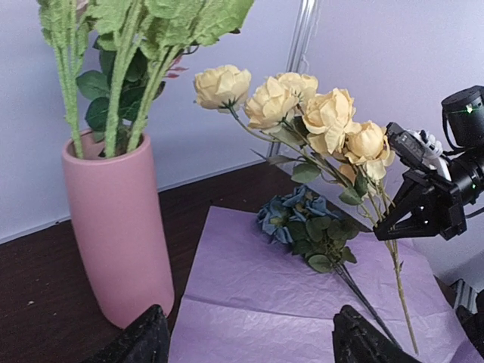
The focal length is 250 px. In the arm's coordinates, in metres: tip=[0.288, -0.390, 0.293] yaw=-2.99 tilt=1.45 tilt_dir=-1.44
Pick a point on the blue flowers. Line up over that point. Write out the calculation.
Blue flowers: pixel (291, 216)
Going straight down, the gripper lands: below the picture
Error right in the picture ~ 0.116 m
Error up in the picture ~ 0.346 m
Picture right, in the arm's axes = (cos(yaw), sin(yaw)) = (cos(-2.99), sin(-2.99)) = (-0.989, -0.151)
Picture up, in the arm's axes = (-sin(yaw), cos(yaw)) = (0.151, -0.989)
Move = error right * picture right + error up * picture up = 0.116 * (-0.989, -0.151) + 0.346 * (0.151, -0.989) = (-0.062, -0.360) m
Target = tip + move = (0.288, -0.390) + (-0.062, -0.360) = (0.226, -0.750) m
Length of the move = sqrt((-0.062)**2 + (-0.360)**2) = 0.365 m
Lined up before moving (within 0.02 m)? 0.365 >= 0.02, so no
